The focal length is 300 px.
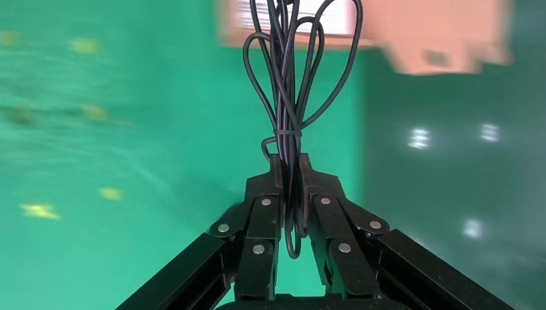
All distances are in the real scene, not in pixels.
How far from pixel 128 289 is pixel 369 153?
13.96 inches

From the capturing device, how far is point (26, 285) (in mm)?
257

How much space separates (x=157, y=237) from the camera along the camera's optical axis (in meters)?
0.308

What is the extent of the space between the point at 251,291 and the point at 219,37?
11.40 inches

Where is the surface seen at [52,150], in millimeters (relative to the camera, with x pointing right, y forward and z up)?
(-191, 254, 4)

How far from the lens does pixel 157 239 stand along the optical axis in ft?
1.011

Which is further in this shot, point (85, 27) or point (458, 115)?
point (458, 115)

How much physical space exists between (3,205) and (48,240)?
1.80 inches

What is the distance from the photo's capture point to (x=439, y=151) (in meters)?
0.509

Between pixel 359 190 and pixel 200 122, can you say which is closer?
pixel 200 122

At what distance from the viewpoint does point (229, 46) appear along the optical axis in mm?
318

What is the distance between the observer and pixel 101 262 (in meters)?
0.284

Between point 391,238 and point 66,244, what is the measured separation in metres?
0.292

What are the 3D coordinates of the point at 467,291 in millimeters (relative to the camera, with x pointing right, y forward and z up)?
(49, 74, -35)

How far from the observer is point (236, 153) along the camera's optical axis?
339 millimetres

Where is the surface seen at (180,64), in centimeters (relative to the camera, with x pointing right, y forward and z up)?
(-9.2, 29.6, 9.0)

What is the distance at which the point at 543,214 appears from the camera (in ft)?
2.285

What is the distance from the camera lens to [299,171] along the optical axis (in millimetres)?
140

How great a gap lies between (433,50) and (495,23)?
0.483 feet

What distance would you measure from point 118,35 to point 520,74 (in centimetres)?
66.5

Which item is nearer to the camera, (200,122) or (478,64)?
(200,122)
